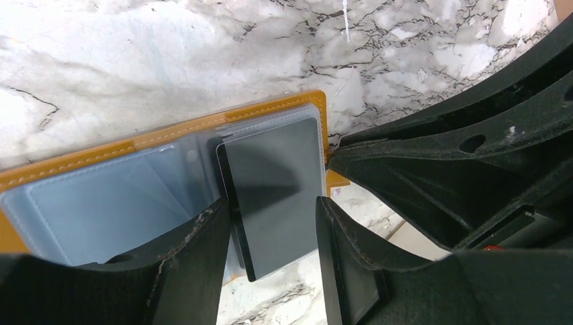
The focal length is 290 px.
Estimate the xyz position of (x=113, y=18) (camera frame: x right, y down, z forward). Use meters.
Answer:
(-0.065, -0.054, 0.107)

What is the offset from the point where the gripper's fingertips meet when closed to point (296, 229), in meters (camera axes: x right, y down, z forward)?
(0.011, 0.020, 0.027)

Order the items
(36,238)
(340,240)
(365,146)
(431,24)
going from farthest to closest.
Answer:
(431,24), (365,146), (36,238), (340,240)

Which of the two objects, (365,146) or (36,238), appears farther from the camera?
(365,146)

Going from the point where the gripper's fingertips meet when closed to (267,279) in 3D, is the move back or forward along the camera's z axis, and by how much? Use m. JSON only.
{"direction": "forward", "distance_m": 0.052}

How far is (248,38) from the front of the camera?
0.440 feet

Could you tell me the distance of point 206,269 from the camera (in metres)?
0.097

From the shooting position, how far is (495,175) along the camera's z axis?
114 millimetres

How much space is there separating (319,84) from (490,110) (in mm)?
82

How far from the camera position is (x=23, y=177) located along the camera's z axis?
0.354 ft

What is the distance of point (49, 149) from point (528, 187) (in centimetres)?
17.6

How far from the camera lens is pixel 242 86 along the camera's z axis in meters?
0.141

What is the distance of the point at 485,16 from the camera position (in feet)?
0.697

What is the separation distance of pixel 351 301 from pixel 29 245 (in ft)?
0.403

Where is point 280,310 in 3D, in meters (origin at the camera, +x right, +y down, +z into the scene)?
(-0.007, 0.109, 0.220)

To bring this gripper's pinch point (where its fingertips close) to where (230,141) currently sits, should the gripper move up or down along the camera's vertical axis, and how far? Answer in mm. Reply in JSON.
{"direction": "up", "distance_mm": 30}

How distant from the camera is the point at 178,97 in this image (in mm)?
128

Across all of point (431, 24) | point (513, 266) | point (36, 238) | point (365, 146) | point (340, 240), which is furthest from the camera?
point (431, 24)

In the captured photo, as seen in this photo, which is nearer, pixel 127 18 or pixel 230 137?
pixel 127 18

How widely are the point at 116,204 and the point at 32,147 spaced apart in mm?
36

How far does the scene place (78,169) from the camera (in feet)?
0.377

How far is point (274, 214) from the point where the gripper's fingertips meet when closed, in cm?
1.7

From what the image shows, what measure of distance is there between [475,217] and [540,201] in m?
0.031

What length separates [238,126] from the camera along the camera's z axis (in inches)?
5.49

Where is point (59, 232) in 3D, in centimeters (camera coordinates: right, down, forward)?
(-9.2, 2.7, 11.6)

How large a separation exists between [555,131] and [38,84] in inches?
6.67

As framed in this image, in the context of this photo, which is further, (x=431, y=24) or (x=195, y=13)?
(x=431, y=24)
